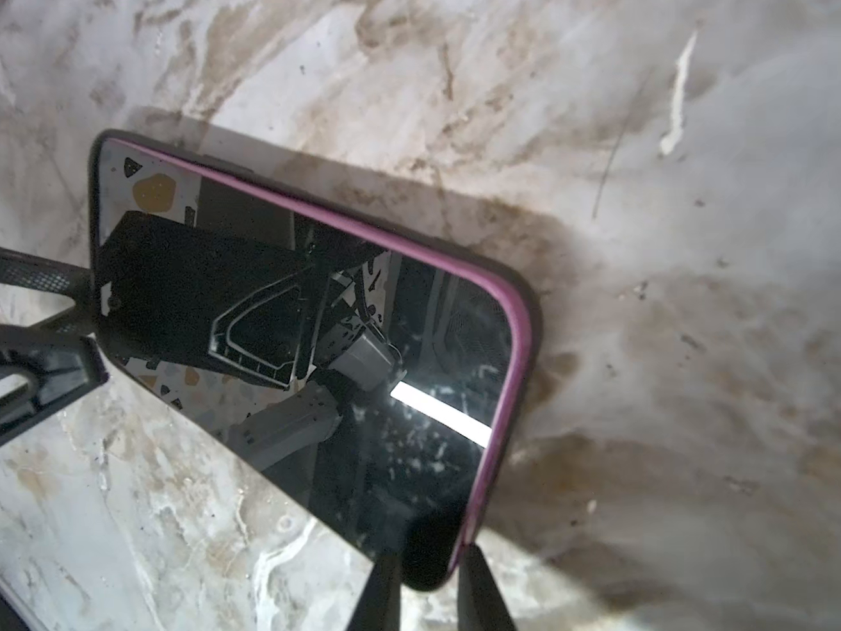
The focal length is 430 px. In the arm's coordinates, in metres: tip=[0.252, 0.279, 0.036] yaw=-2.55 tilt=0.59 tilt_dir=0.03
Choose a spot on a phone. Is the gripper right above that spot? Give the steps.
Phone: at (337, 340)
Going straight down, the gripper lands at: (446, 543)
Error right in the image: about -0.029 m
Error up in the image: about 0.043 m
Image right, in the arm's axes = (cos(yaw), sin(yaw)) = (cos(-2.55), sin(-2.55)) = (-0.830, -0.558)
Image up, in the arm's axes = (-sin(yaw), cos(yaw)) = (0.558, -0.830)
Move = error right * image right + error up * image up = -0.029 * (-0.830, -0.558) + 0.043 * (0.558, -0.830) = (0.048, -0.020) m
Goal = tip + move = (0.252, 0.279) + (0.048, -0.020) = (0.300, 0.259) m
Distance to move = sqrt(0.048^2 + (-0.020)^2) = 0.052 m
Lined up (within 0.02 m)? 0.052 >= 0.02, so no
